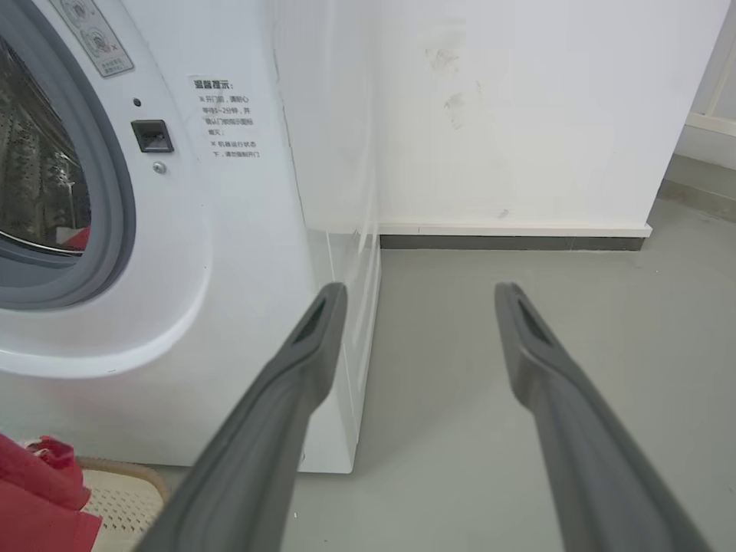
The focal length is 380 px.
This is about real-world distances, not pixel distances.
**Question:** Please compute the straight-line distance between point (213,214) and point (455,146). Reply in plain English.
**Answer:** The Euclidean distance from point (213,214) to point (455,146) measures 66.8 centimetres.

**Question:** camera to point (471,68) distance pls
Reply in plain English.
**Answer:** The scene depth at point (471,68) is 73.1 centimetres.

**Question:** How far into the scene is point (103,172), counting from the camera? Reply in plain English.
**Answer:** Measured from the camera, point (103,172) is 29.9 centimetres away.

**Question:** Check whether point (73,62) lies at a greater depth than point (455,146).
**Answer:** no

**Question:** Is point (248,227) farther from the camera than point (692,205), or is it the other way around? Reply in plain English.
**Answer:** Comparing how far point (248,227) and point (692,205) are from the camera, the farther is point (692,205).

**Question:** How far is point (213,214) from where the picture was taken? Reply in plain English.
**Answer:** The z-distance from the camera to point (213,214) is 28.8 centimetres.

